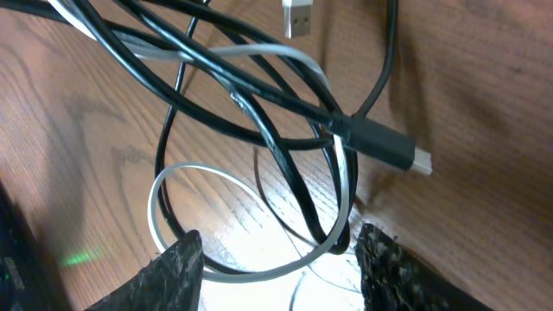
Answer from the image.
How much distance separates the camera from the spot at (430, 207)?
about 140 millimetres
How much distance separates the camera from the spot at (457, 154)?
about 137 millimetres
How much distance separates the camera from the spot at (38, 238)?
about 314 millimetres
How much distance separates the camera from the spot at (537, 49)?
about 126 millimetres
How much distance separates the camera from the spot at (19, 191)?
about 343 millimetres
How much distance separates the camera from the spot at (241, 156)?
about 195 millimetres
